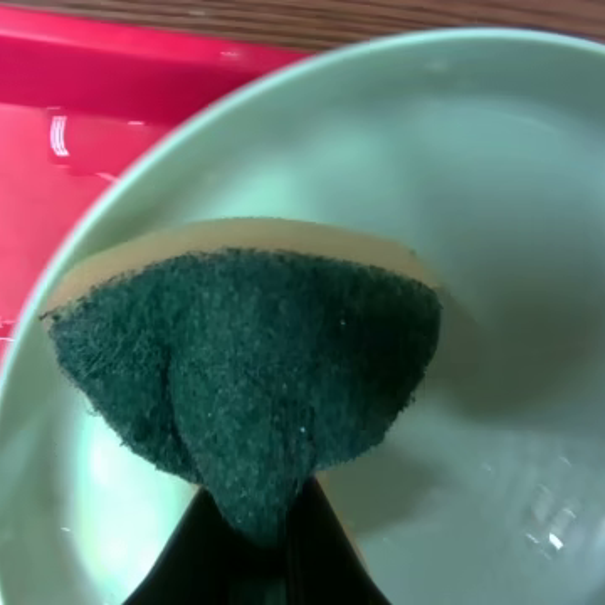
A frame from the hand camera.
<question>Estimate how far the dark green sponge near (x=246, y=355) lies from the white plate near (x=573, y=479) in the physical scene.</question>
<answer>Approx. 116mm.</answer>
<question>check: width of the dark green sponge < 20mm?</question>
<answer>No.</answer>
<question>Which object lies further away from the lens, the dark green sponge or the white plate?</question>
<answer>The white plate.</answer>
